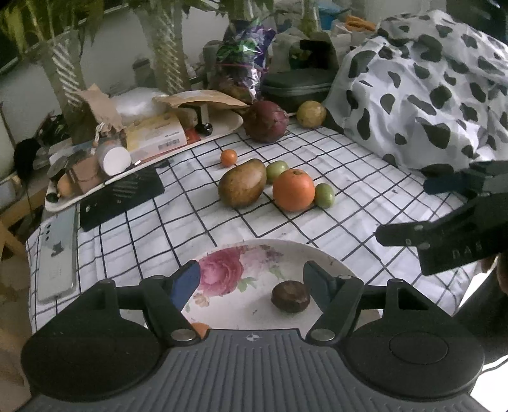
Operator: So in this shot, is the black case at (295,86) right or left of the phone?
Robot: Right
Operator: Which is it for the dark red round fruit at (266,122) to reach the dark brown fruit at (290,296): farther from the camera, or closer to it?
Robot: Closer
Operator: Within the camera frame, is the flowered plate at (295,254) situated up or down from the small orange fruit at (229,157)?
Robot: Down
